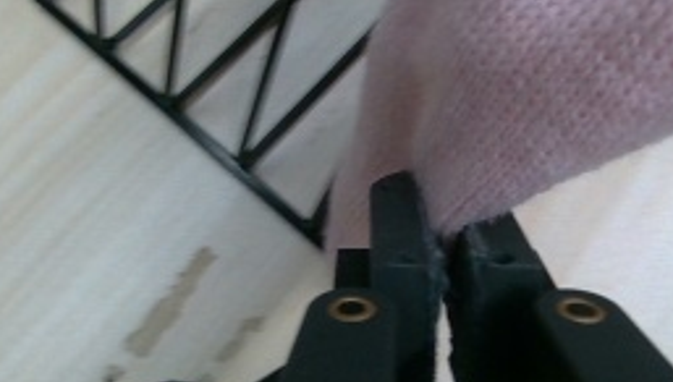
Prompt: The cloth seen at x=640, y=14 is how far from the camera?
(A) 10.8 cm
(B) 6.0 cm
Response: B

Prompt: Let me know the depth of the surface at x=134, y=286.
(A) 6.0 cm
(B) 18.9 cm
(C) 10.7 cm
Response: B

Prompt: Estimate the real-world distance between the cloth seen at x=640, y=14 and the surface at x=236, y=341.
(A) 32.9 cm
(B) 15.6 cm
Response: B

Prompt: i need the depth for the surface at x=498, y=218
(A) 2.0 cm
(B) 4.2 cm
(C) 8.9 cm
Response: C

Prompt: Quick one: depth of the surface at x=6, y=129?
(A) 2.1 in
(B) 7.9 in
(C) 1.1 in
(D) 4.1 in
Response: B

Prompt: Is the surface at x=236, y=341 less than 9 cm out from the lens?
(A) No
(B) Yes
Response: A

